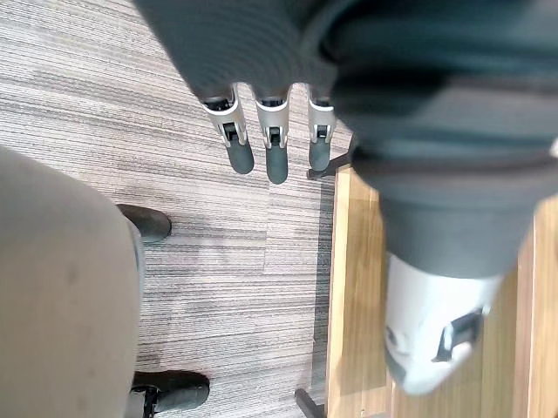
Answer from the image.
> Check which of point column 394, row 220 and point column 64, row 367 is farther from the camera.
point column 64, row 367
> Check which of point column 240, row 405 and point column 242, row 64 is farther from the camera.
point column 240, row 405
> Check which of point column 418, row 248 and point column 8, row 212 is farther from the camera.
point column 8, row 212
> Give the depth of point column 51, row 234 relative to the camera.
0.123 m
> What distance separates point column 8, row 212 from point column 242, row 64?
0.114 m
